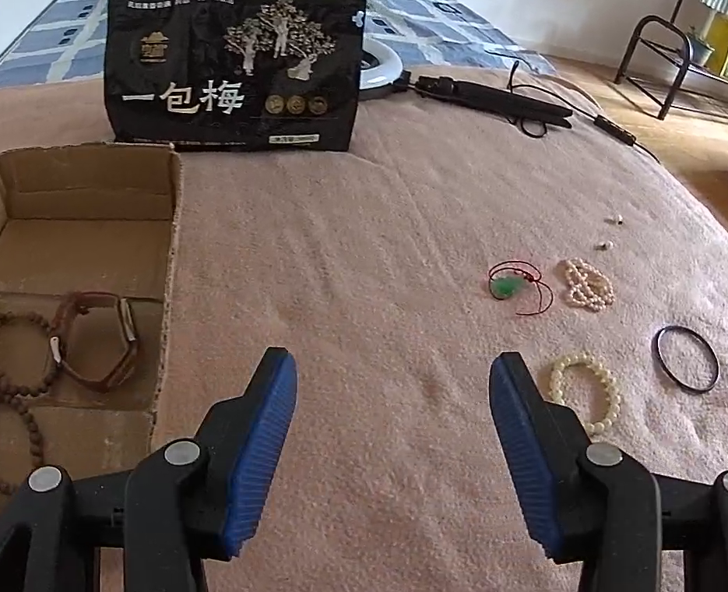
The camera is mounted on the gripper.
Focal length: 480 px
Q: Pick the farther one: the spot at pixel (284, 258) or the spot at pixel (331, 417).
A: The spot at pixel (284, 258)
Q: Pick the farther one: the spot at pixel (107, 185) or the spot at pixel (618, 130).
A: The spot at pixel (618, 130)
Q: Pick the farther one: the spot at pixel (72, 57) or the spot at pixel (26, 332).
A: The spot at pixel (72, 57)
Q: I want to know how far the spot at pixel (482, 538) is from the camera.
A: Approximately 227 mm
